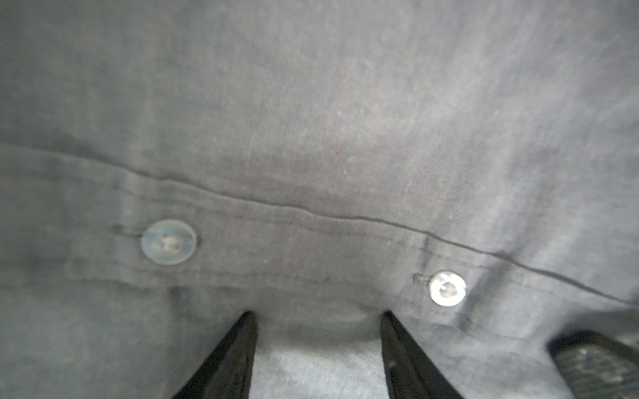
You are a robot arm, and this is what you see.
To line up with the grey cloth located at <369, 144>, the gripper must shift right.
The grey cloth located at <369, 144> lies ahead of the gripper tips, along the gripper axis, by 2.4 centimeters.
